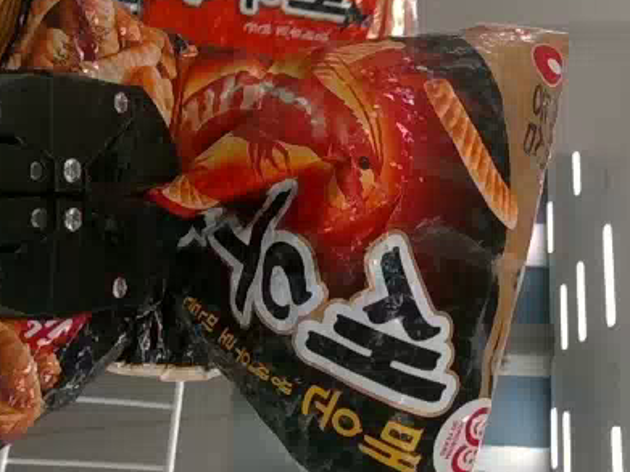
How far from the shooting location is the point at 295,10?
281 millimetres

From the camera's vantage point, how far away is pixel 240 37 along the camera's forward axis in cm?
28.4

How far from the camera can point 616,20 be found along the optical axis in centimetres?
127.8

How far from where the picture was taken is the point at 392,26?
286 mm

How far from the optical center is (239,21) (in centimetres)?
28.2

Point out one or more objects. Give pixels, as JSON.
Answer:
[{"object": "black bag", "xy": [342, 245]}]
